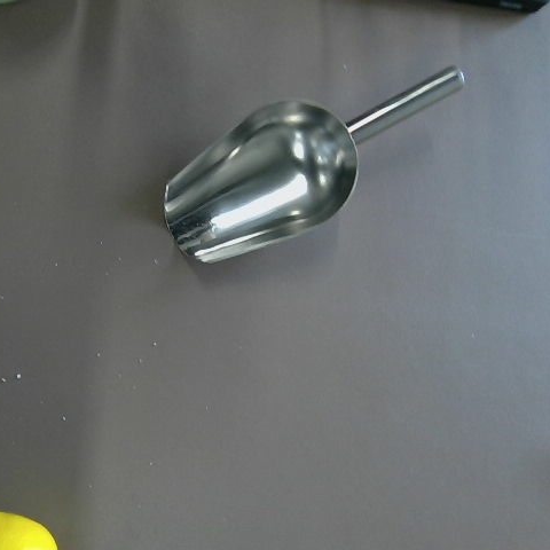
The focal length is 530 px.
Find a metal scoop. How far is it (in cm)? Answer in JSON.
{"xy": [280, 172], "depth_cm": 39.6}
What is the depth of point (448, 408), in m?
0.414
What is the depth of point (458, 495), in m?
0.406
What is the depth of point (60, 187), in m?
0.410
